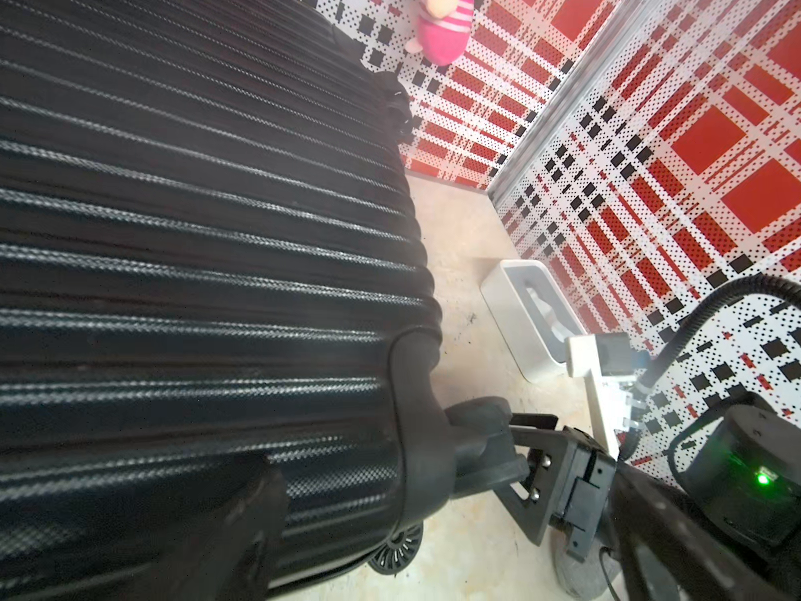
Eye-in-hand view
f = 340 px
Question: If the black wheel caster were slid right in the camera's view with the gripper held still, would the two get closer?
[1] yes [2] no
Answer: 1

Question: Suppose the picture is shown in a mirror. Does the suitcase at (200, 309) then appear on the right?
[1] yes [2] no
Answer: 1

